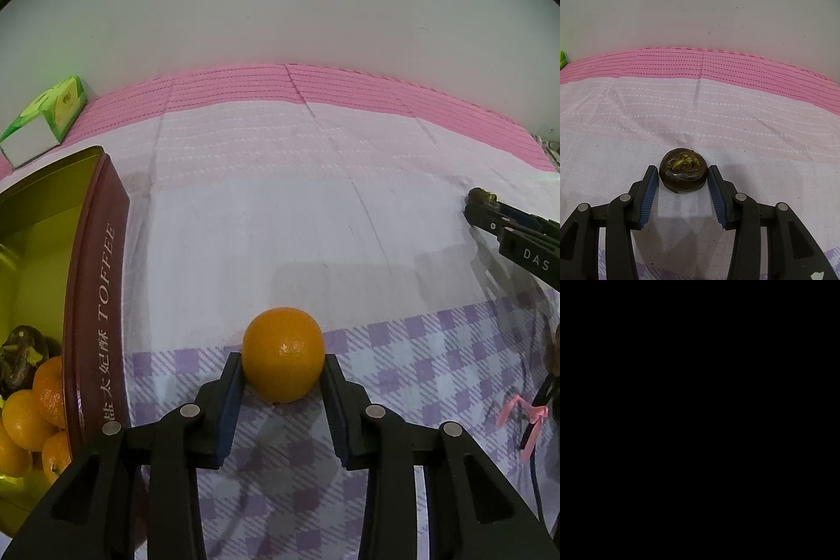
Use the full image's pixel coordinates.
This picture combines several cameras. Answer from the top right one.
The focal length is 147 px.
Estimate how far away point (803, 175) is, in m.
0.11
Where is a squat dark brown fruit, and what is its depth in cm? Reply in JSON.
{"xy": [682, 173], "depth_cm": 10.5}
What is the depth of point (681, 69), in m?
0.24
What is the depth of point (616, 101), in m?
0.19
